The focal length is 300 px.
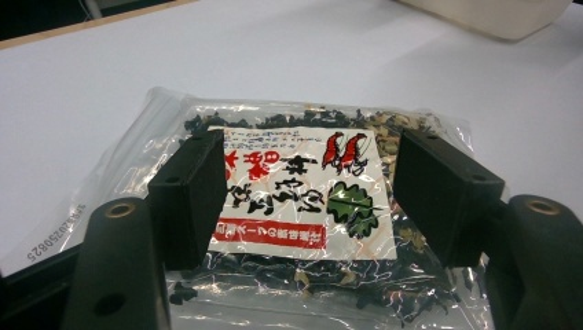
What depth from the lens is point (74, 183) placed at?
8.05 inches

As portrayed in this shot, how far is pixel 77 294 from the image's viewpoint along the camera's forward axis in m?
0.051

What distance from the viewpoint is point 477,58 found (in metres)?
0.335

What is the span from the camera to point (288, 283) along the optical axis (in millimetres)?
147

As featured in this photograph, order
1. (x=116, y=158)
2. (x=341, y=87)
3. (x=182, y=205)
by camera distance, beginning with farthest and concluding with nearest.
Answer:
(x=341, y=87)
(x=116, y=158)
(x=182, y=205)

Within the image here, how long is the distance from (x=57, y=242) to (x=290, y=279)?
135mm

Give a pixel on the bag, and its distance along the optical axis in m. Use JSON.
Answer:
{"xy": [303, 200], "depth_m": 0.172}

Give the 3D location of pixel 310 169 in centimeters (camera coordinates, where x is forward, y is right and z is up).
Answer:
(18.7, 1.1, -0.3)

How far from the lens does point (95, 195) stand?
0.191 metres

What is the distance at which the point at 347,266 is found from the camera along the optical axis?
0.488 ft

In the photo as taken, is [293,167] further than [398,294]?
Yes

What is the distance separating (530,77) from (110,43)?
461 millimetres

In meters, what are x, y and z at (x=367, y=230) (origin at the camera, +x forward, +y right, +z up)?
(0.158, 0.040, -0.034)

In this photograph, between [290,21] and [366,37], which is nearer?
[366,37]

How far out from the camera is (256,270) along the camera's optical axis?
0.150 meters

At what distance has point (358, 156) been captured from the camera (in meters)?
0.194

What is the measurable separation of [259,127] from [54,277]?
17.6 centimetres

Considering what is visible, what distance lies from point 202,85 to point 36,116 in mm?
141
